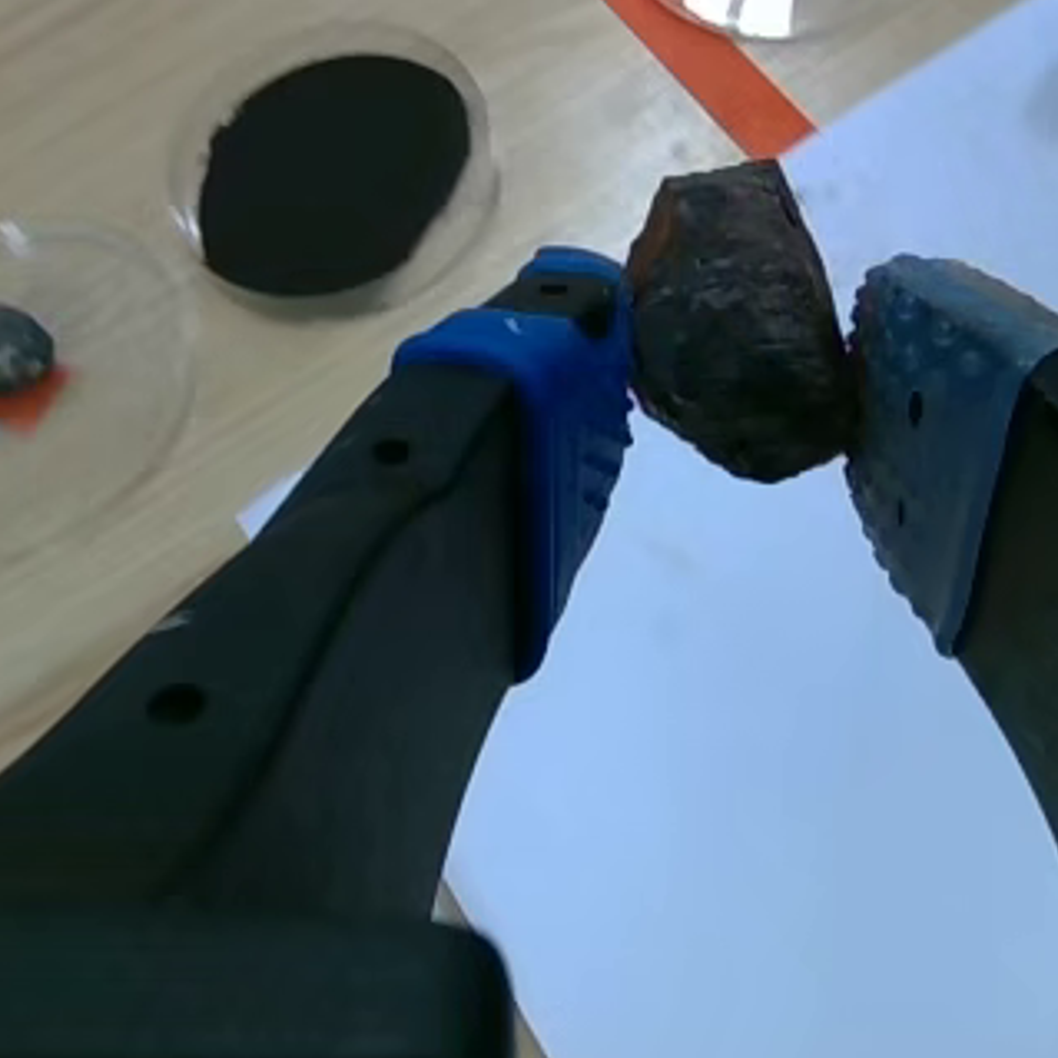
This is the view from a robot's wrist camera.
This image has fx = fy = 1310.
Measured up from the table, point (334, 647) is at 0.211 m.
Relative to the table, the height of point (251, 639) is 0.212 m.
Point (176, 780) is 0.219 m above the table.
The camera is 0.292 m above the table.
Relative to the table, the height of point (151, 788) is 0.220 m.
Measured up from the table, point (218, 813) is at 0.220 m.
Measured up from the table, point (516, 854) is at 0.000 m.
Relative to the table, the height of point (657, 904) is 0.000 m.
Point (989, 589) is 0.172 m above the table.
